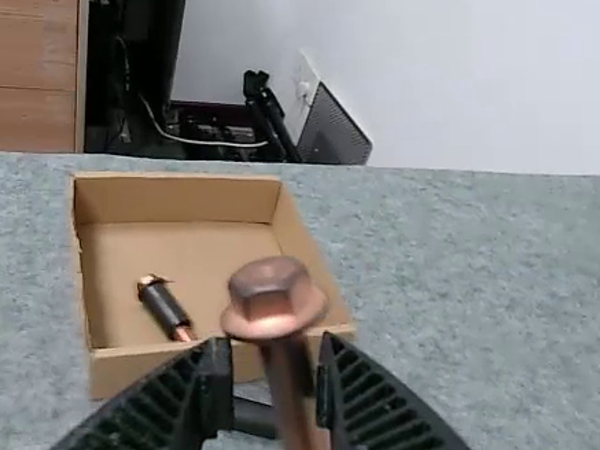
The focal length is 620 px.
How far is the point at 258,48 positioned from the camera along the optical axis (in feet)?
5.527

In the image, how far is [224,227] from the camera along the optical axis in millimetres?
470

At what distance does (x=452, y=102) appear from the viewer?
1049 mm

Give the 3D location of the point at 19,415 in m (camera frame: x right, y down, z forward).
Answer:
(-0.159, 0.108, 0.343)

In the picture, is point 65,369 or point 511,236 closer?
point 65,369

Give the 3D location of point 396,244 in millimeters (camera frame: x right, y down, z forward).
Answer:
(80, 17, 527)

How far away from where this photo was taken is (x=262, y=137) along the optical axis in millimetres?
1708

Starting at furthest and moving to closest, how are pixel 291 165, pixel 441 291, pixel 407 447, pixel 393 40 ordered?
pixel 393 40, pixel 291 165, pixel 441 291, pixel 407 447

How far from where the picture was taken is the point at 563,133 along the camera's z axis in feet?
2.777

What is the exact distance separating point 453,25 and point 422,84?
0.387ft

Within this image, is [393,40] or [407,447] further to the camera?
[393,40]

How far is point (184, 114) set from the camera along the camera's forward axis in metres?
1.778

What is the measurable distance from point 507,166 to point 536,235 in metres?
0.394

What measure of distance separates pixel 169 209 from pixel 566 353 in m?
0.303

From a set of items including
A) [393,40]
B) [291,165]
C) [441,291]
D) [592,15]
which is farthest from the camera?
[393,40]

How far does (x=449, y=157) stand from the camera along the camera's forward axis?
3.494 feet

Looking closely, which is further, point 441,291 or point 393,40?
point 393,40

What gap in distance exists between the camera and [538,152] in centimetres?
88.6

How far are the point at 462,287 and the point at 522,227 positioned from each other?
0.385 ft

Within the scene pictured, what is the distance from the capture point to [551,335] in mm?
470

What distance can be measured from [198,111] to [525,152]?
108.3 cm

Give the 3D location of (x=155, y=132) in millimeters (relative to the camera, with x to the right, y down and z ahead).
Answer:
(-398, -256, 1708)

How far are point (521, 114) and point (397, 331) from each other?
572mm
